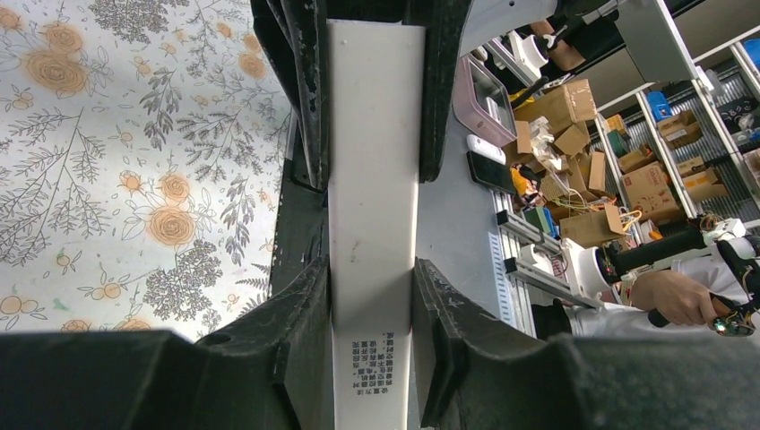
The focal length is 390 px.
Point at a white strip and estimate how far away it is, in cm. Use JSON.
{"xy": [375, 51], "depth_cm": 10.6}
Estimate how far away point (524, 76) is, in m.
1.311
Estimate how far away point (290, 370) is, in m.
0.072
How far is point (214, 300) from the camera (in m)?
0.375
